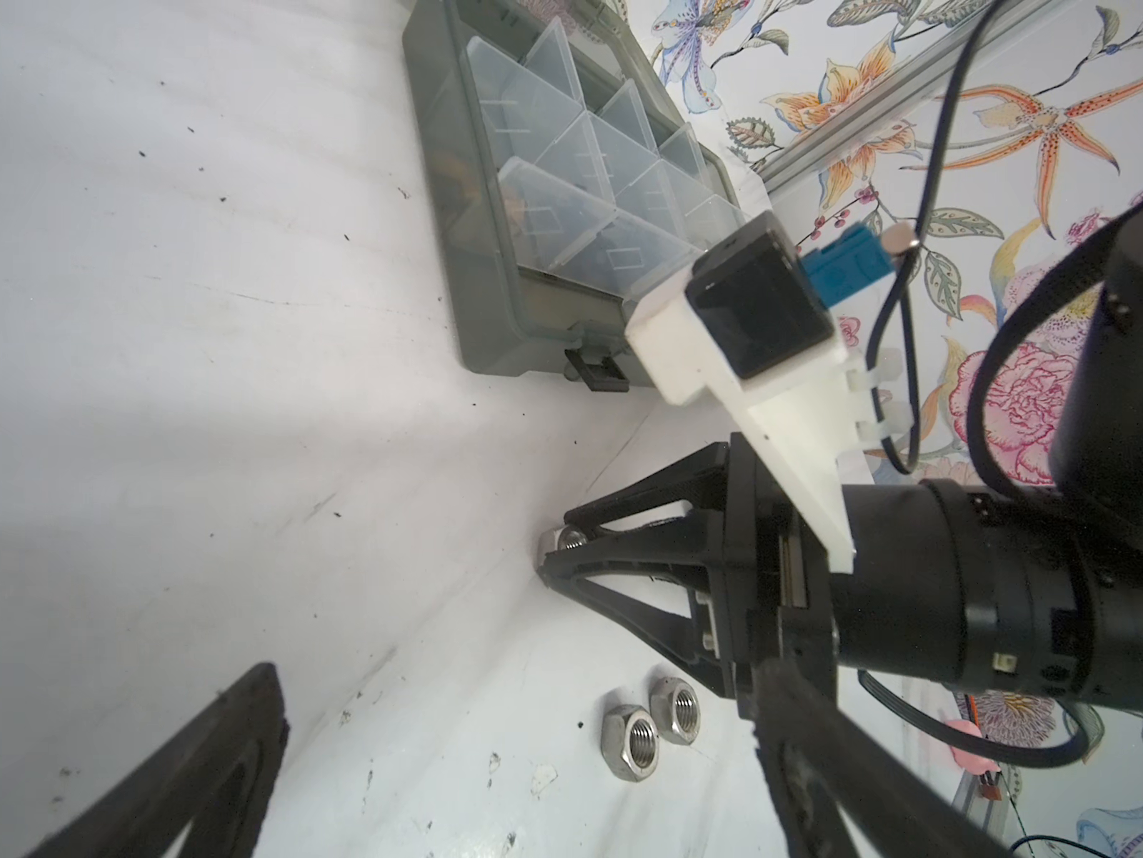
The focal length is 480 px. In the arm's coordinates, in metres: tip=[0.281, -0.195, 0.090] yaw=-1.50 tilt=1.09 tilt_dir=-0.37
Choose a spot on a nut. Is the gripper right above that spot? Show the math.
Nut: at (630, 728)
Spot straight below the gripper: (352, 688)
Error right in the picture ≈ 0.118 m
Error up in the picture ≈ -0.016 m
Picture right, in the arm's axes = (cos(yaw), sin(yaw)) = (cos(-1.50), sin(-1.50)) = (0.071, -0.997)
Picture up, in the arm's axes = (-sin(yaw), cos(yaw)) = (0.997, 0.071)
Move = error right · picture right + error up · picture up = 0.118 · (0.071, -0.997) + (-0.016) · (0.997, 0.071) = (-0.008, -0.119) m
Goal = tip + move = (0.281, -0.195) + (-0.008, -0.119) = (0.273, -0.314) m
Distance to move = √((-0.008)² + (-0.119)²) = 0.119 m
Lined up (within 0.02 m)? 0.119 ≥ 0.02, so no
